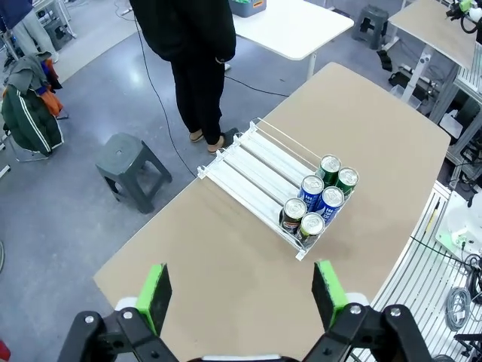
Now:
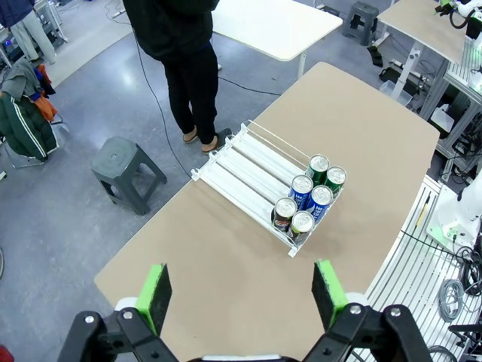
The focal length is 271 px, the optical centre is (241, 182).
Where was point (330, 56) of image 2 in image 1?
[340, 58]
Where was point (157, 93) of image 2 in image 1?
[162, 92]
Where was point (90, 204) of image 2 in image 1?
[94, 200]
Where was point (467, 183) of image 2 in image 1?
[474, 191]
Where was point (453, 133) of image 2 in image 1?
[462, 140]
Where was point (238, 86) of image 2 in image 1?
[246, 86]
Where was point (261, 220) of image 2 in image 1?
[269, 221]
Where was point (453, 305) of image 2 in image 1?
[459, 313]
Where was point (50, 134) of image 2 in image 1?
[56, 129]
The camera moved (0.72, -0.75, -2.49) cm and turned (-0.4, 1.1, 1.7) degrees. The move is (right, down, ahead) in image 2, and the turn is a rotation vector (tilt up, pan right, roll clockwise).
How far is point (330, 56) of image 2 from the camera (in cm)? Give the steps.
Match in image 1: (340, 58)
Lens distortion: too large to triangulate
Depth by eye ≈ 247.1 cm
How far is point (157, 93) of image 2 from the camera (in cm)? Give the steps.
Match in image 1: (162, 92)
Lens distortion: too large to triangulate
Depth by eye ≈ 227.2 cm
